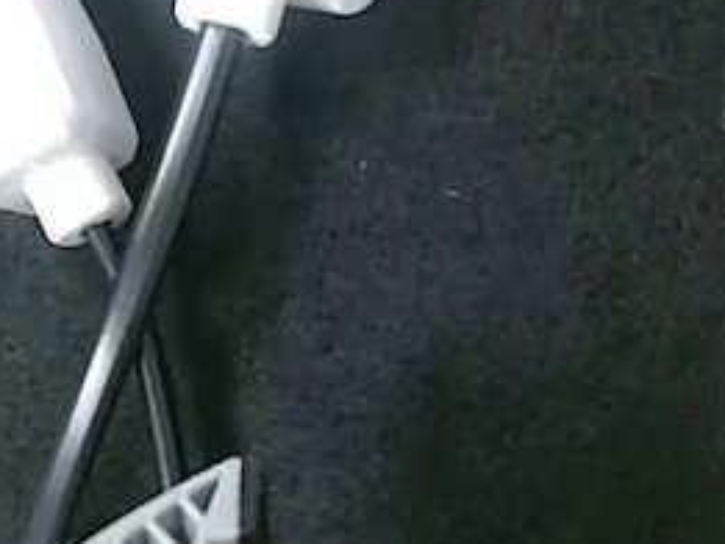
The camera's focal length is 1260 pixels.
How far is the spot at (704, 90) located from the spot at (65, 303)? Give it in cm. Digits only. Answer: 8.0
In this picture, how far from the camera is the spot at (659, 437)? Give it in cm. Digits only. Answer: 13.9
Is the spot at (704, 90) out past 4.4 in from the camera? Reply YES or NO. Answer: YES.
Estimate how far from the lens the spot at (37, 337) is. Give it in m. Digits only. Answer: 0.156
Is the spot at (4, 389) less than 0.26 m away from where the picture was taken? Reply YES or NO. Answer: YES.
